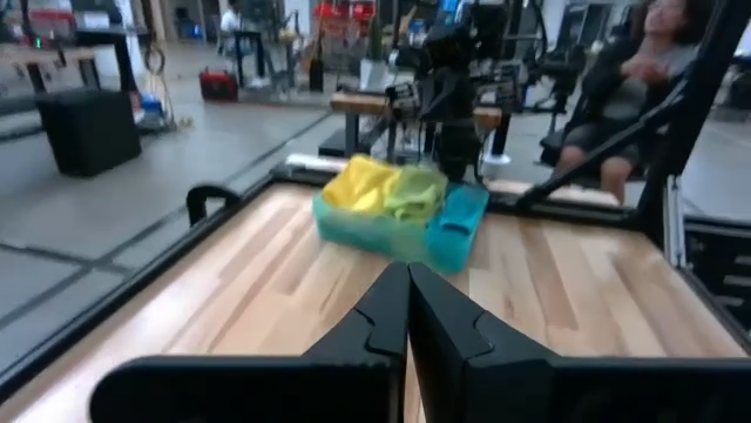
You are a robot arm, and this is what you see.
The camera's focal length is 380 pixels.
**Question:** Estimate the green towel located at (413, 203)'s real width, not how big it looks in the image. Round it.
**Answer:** 8 cm

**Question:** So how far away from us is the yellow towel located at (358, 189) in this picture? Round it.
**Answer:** 65 cm

